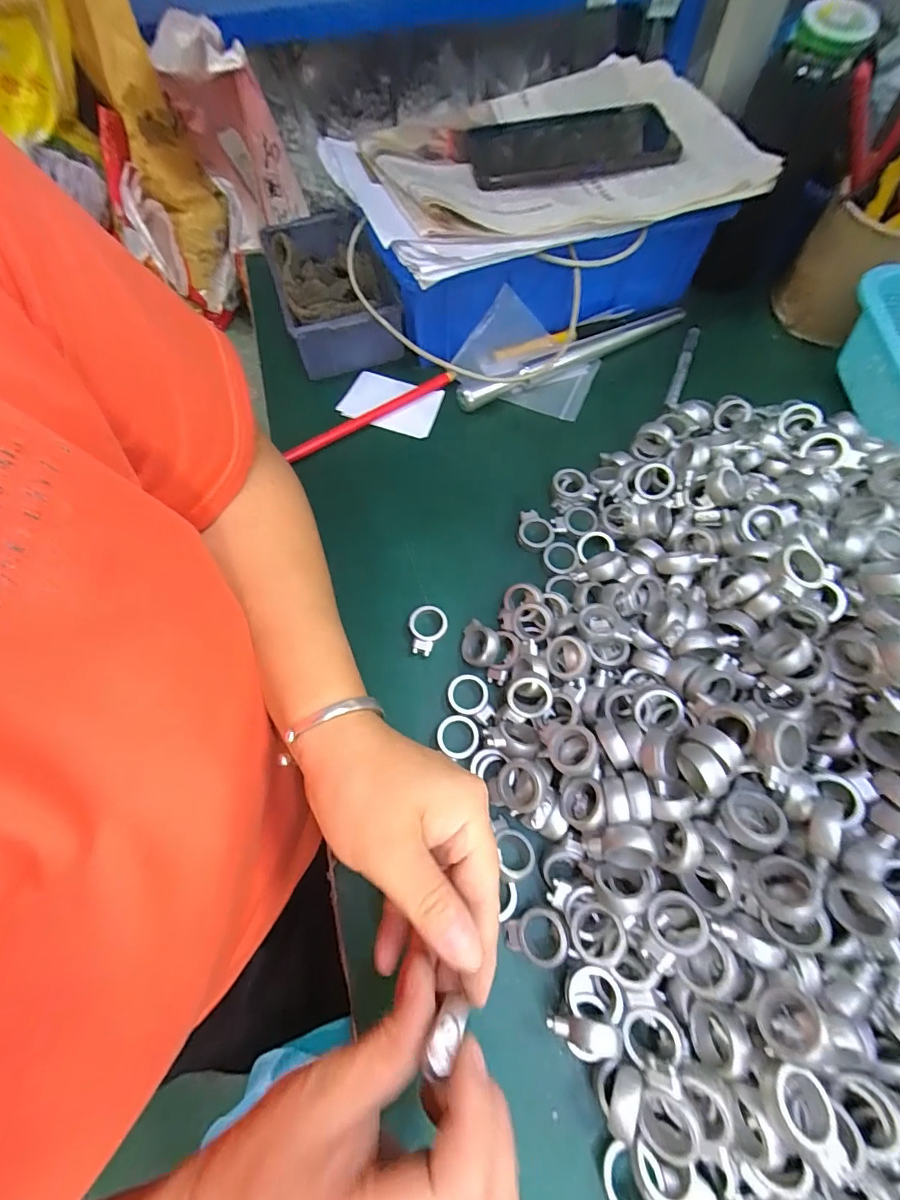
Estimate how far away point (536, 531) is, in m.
0.35
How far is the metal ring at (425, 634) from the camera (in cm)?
32.1
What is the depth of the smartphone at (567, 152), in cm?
37.9
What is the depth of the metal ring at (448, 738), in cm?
29.2
